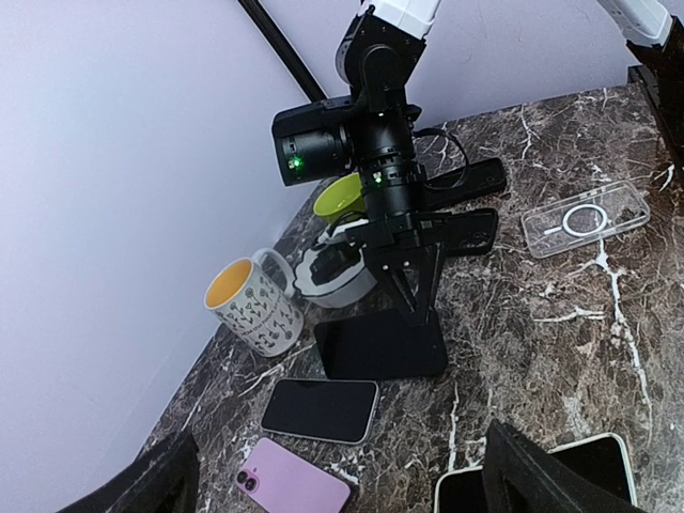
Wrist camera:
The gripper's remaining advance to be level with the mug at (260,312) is 317 mm.
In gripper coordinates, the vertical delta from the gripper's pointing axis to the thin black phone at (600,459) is 118 mm down.
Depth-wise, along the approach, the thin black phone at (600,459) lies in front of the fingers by 49 mm.
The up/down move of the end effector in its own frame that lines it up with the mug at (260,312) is 156 mm down.
